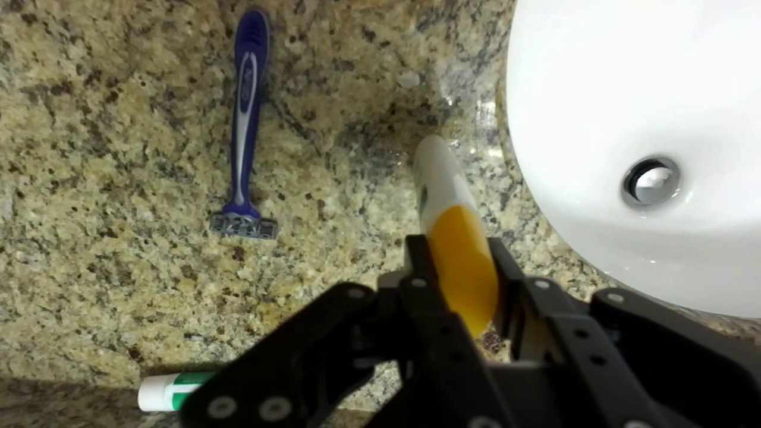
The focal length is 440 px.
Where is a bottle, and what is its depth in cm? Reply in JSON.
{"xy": [443, 181], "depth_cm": 18.9}
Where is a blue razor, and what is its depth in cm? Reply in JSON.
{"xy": [245, 125], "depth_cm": 22.6}
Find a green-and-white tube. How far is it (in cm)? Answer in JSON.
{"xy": [172, 390], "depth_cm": 29.9}
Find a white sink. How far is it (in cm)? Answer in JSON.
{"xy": [570, 89], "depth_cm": 24.1}
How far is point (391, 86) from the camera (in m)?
0.237
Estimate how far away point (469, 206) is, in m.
0.173
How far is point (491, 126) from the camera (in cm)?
24.6
